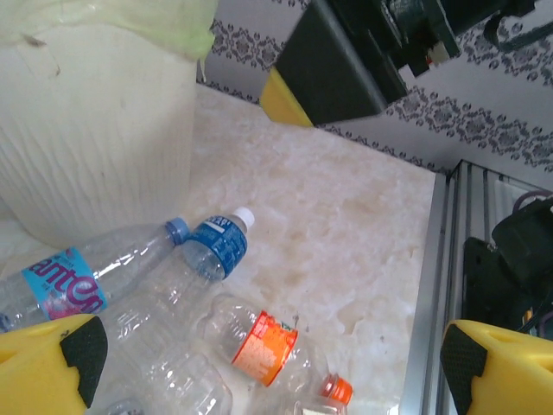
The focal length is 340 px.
What distance separates the light-blue-labelled bottle at (64,286) from the camera? Tell me briefly.
Answer:
12 in, roughly.
Which side of the fingers is the light-blue-labelled bottle at (64,286) on, and how far over? Tell me briefly.
Answer:
7 in left, approximately.
